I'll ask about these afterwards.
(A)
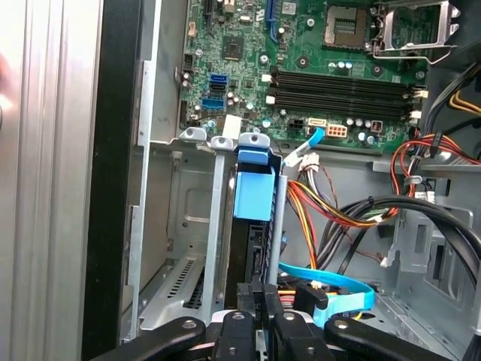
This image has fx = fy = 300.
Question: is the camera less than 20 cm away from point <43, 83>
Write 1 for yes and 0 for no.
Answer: 0

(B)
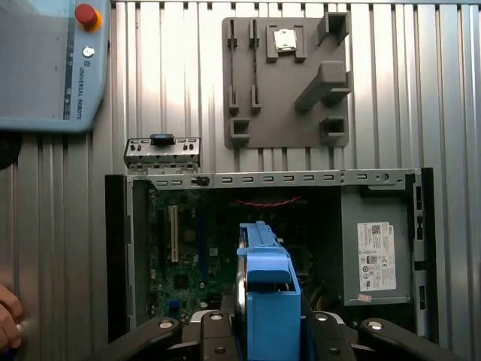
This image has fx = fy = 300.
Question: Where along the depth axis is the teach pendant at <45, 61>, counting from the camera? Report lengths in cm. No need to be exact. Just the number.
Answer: 45

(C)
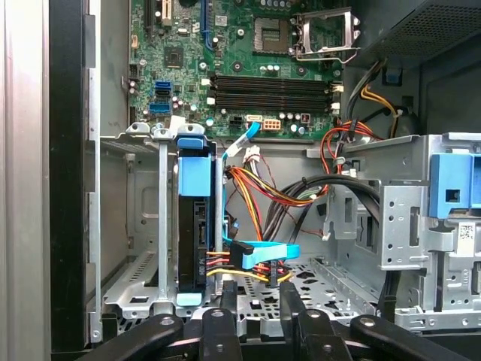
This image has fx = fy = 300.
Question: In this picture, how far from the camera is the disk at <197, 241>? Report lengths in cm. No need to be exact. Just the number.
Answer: 21

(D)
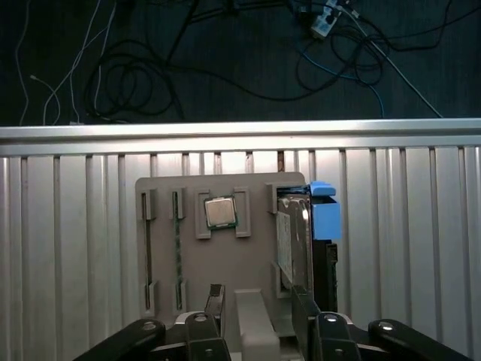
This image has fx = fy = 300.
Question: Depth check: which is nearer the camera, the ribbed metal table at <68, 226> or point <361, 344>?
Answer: point <361, 344>

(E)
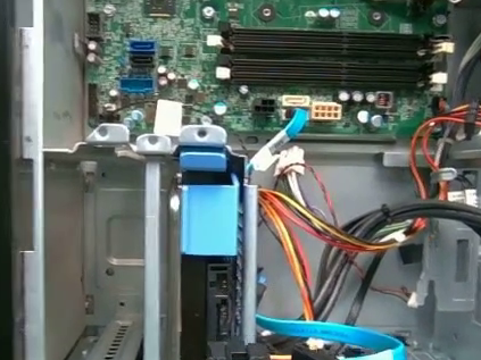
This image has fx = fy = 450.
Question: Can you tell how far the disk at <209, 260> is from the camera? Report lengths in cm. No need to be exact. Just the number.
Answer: 17

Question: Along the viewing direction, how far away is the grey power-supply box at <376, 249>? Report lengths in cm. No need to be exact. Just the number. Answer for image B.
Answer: 34

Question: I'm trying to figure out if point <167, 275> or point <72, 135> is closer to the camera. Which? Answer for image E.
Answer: point <167, 275>

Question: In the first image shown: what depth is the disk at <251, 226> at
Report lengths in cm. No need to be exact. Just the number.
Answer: 18

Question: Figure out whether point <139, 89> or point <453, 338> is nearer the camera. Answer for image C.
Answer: point <453, 338>

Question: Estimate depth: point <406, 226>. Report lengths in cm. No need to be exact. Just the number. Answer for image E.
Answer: 30

